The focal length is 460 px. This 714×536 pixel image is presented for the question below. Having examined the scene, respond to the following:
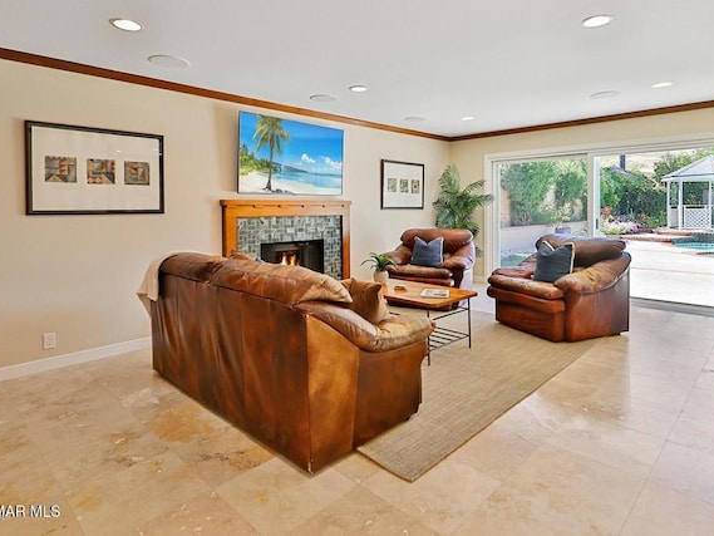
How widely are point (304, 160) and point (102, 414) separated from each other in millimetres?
3371

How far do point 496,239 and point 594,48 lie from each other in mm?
4111

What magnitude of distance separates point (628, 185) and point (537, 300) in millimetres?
2708

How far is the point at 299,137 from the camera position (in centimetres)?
522

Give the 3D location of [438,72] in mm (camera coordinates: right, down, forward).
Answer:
(702, -1681, 3956)

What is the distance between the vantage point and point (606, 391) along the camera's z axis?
121 inches

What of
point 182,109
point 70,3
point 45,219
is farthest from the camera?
point 182,109

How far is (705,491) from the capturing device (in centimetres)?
197

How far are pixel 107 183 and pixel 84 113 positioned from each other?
1.86 feet

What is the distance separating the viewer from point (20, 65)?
11.4 feet

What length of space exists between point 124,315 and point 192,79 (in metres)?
2.17

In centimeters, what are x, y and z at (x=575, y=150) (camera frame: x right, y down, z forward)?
(293, -158, 612)

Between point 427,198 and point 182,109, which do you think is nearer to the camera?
point 182,109

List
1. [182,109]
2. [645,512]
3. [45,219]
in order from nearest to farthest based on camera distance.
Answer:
[645,512] → [45,219] → [182,109]

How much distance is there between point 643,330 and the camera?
4525 millimetres

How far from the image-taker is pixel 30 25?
297 cm

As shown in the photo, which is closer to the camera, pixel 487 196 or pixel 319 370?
pixel 319 370

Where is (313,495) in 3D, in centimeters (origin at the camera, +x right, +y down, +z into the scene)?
(-19, 99, 203)

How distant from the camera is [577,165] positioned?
6208 millimetres

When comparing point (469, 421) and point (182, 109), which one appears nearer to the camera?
point (469, 421)

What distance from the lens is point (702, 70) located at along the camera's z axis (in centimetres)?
391

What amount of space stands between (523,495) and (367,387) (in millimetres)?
859

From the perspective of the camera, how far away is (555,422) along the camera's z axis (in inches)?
104
